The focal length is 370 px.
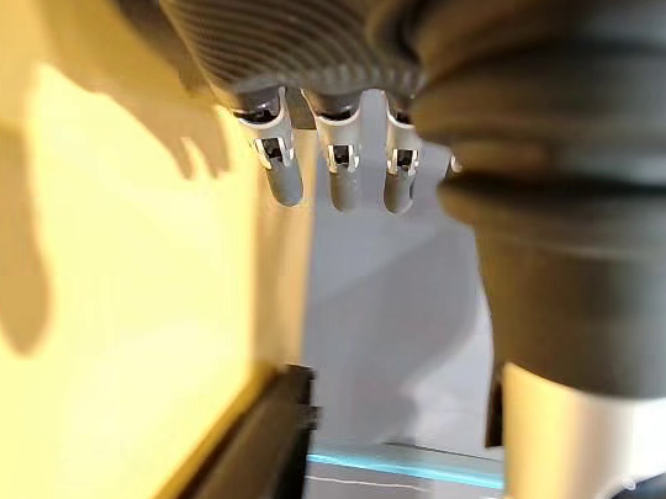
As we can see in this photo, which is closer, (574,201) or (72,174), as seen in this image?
(574,201)

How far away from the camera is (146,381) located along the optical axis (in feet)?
0.400

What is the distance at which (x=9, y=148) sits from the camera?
7.7 centimetres

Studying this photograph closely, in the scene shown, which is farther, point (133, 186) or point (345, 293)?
point (345, 293)

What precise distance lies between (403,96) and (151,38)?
0.074 metres

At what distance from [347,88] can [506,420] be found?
0.262 ft

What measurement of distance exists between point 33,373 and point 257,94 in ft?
0.267

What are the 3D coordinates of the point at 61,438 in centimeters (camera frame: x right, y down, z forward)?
(-6.4, 4.5, 9.2)

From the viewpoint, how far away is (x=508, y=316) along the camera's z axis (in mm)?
60

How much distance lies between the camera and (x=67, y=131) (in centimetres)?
8.9

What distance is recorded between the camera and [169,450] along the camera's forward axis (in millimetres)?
138

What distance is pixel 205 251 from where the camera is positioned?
153mm

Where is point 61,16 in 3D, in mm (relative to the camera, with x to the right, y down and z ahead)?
(-56, -48, 85)

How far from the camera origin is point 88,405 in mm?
99

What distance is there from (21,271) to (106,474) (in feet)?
0.212

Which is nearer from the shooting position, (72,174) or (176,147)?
(72,174)

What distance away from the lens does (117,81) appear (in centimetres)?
10.3
